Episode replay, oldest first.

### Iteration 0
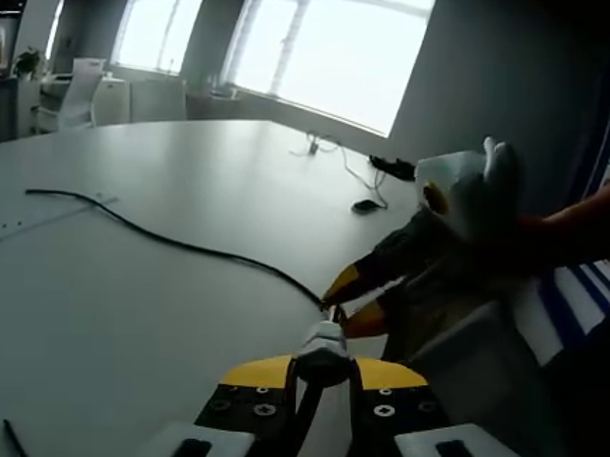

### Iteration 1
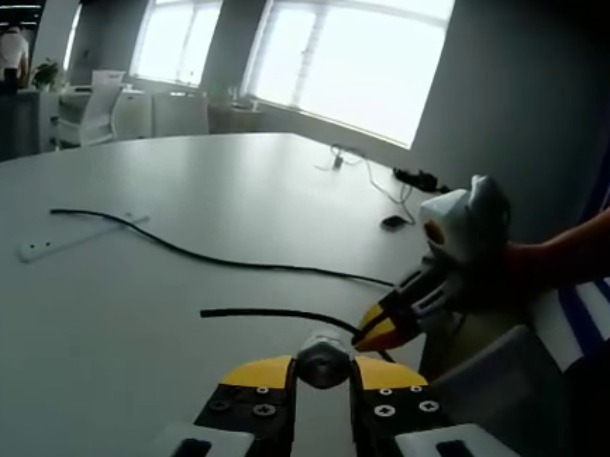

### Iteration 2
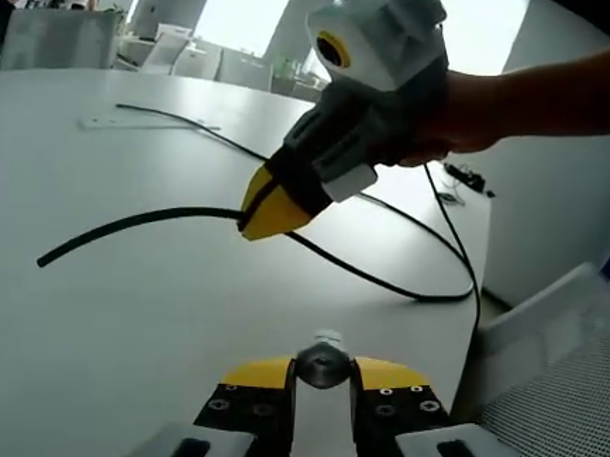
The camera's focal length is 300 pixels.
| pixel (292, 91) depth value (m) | 2.5 |
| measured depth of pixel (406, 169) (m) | 1.0 |
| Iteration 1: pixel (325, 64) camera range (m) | 2.4 |
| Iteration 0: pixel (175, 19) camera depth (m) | 2.8 |
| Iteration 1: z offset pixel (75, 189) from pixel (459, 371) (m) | 0.3 |
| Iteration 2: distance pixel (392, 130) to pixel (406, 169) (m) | 0.9 |
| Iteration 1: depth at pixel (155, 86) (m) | 3.5 |
